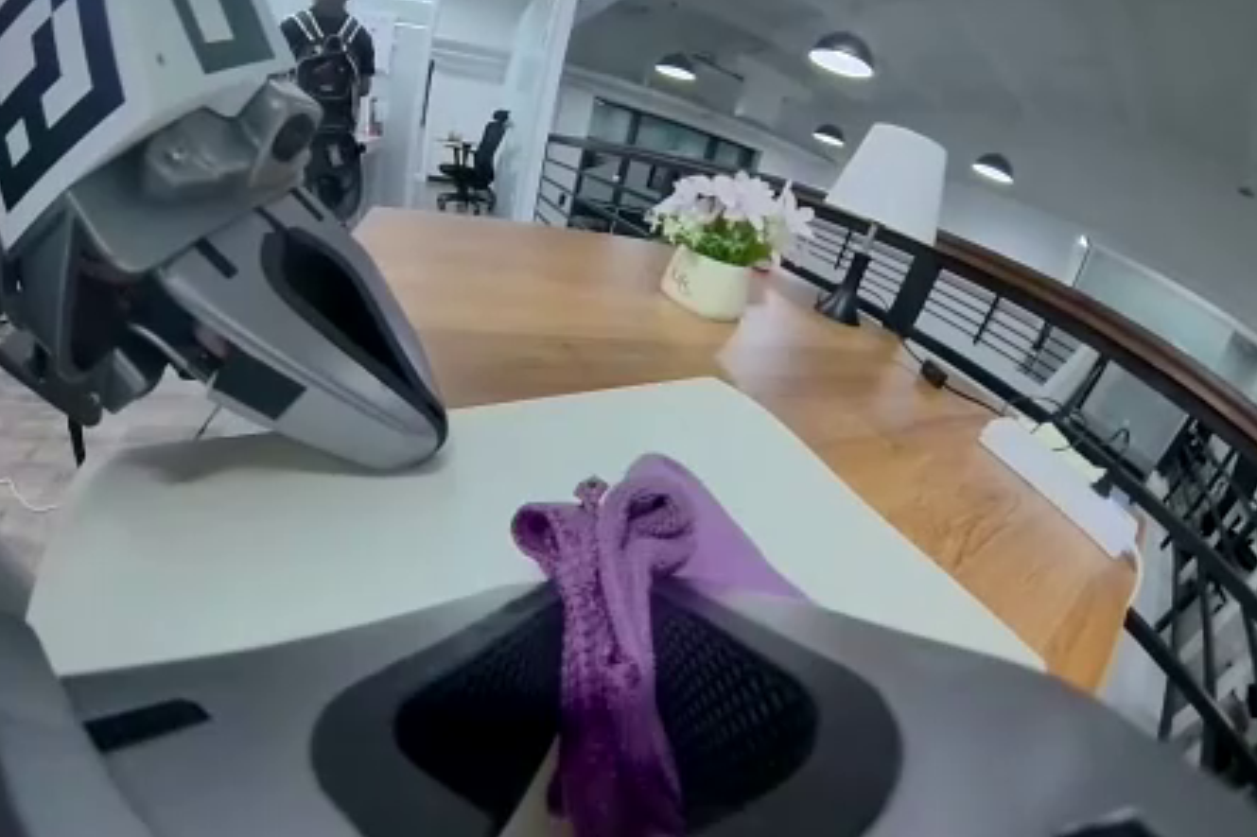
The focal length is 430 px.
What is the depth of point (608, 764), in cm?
8.6
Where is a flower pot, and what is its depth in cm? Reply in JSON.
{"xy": [699, 282], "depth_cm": 56.3}
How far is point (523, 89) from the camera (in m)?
3.620
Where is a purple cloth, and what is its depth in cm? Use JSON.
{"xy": [642, 529], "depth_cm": 11.0}
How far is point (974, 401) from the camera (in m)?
0.570
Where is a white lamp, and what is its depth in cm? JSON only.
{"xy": [895, 177], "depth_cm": 62.3}
